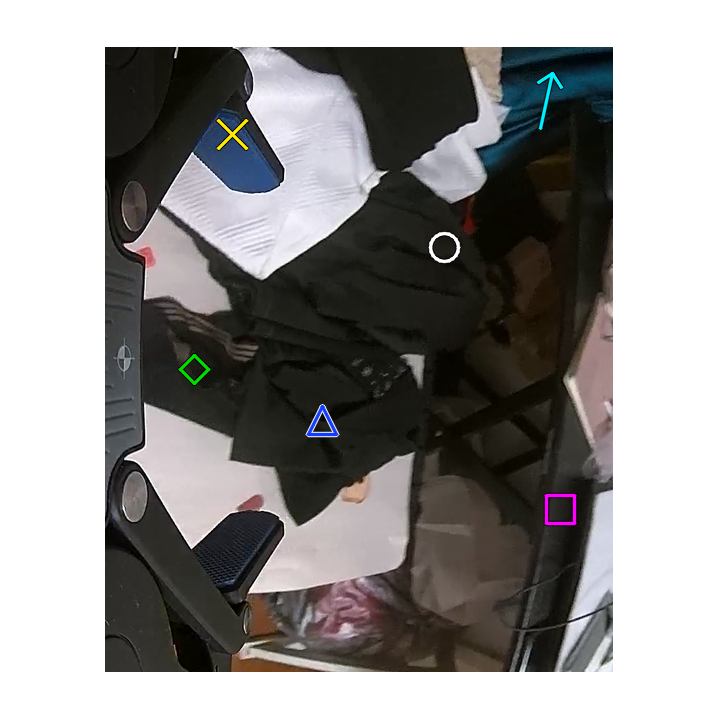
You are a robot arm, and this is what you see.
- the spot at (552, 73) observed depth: 25.6 in
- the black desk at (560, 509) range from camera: 23.7 in
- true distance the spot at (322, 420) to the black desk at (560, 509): 13.2 in
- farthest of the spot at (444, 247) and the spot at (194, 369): the spot at (444, 247)
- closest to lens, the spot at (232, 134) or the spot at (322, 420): the spot at (232, 134)
